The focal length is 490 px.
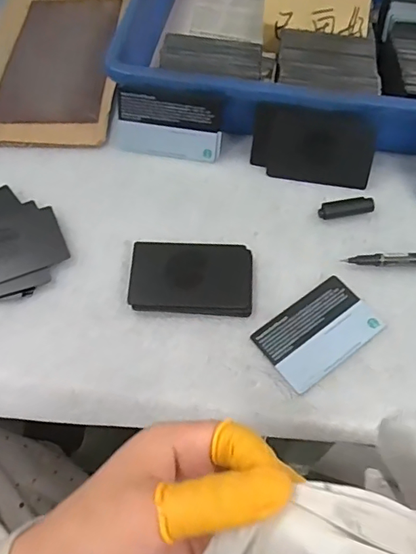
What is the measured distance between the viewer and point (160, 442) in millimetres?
212

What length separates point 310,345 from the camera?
339 millimetres

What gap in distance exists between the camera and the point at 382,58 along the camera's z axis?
1.377ft

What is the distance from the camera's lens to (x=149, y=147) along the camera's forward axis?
0.430 meters

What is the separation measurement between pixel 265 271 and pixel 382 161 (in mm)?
154

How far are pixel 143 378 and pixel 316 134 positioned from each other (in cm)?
23.5

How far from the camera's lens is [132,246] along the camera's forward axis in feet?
1.224

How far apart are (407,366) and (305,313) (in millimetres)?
77

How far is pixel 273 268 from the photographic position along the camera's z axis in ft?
1.220

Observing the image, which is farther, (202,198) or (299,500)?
(202,198)

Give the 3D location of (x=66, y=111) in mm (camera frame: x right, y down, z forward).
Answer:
(-127, -149, 444)

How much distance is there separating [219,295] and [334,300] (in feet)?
0.279

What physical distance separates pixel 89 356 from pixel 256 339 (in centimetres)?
11.5

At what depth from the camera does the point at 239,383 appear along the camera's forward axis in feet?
1.073

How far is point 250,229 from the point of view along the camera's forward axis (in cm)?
39.0

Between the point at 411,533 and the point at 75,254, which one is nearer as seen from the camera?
the point at 411,533

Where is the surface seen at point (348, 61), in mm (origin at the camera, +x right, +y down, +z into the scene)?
(119, -183, 415)

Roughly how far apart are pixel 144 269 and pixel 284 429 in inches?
5.86

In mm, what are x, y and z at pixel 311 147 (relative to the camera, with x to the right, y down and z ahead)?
(85, -107, 401)

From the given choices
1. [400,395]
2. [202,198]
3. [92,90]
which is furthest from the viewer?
[92,90]

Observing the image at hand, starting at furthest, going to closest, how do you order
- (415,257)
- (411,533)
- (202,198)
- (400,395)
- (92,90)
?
(92,90)
(202,198)
(415,257)
(400,395)
(411,533)

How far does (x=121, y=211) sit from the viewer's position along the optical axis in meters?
0.393

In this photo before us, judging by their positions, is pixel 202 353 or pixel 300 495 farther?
pixel 202 353
